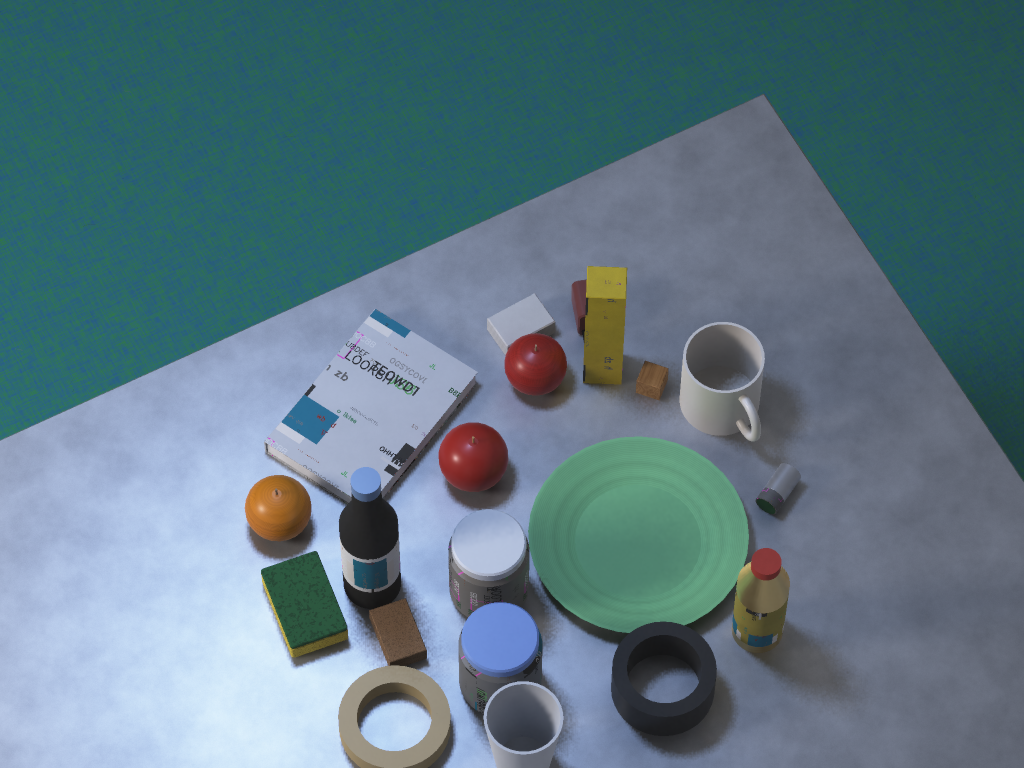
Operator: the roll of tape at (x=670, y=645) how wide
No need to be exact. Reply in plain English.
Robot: It's about 0.1m across.
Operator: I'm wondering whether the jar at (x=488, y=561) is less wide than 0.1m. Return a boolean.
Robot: True
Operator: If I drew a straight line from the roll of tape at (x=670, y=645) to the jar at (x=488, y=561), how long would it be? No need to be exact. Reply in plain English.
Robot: Approximately 0.2m.
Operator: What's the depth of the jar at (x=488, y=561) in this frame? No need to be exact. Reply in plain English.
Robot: The depth is 4.0m.
